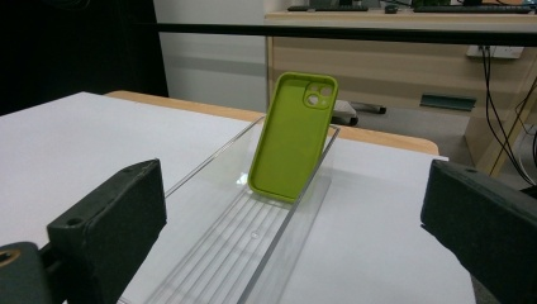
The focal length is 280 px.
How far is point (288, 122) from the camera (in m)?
0.329
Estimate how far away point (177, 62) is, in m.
1.789
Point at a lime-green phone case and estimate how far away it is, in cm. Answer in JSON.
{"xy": [296, 122], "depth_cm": 32.5}
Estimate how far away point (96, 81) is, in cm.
146.6
